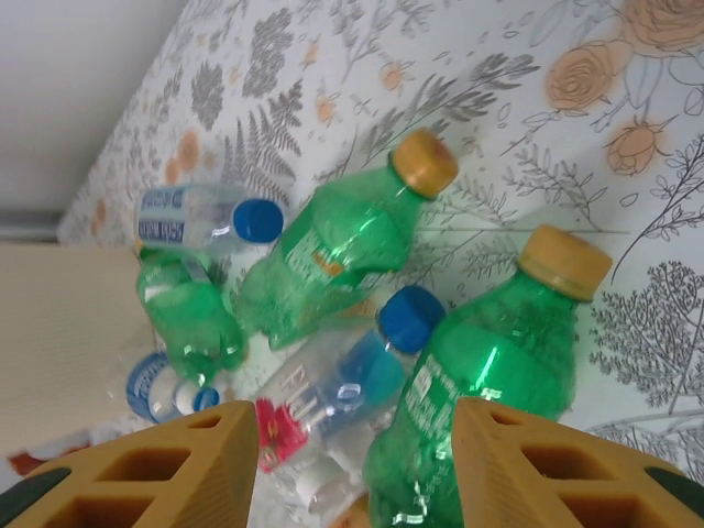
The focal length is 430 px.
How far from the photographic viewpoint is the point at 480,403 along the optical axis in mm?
88

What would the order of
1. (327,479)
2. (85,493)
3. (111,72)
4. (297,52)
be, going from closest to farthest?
(85,493) < (327,479) < (297,52) < (111,72)

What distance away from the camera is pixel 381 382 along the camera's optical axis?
0.734 ft

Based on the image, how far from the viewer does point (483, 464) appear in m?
0.074

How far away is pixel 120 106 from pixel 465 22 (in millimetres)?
533

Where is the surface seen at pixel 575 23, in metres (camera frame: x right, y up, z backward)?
(0.097, 0.104, -0.186)

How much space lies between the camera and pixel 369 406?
23.1 centimetres

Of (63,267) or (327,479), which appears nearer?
(327,479)

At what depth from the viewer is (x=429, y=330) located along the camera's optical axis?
0.203m

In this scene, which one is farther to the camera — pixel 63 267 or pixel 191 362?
pixel 63 267

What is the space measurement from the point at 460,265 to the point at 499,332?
70 millimetres

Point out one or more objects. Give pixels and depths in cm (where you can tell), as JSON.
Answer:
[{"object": "blue-capped clear bottle", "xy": [352, 373]}, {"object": "green bottle", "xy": [484, 373], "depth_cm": 16.0}]

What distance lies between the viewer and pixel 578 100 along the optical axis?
18.7 cm

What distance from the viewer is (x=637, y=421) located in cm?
17.8

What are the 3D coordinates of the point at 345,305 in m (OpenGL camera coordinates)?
(-0.004, -0.024, -0.243)

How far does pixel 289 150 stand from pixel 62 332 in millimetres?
307

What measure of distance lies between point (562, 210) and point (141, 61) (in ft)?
1.752

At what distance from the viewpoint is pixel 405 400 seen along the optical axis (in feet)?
0.625
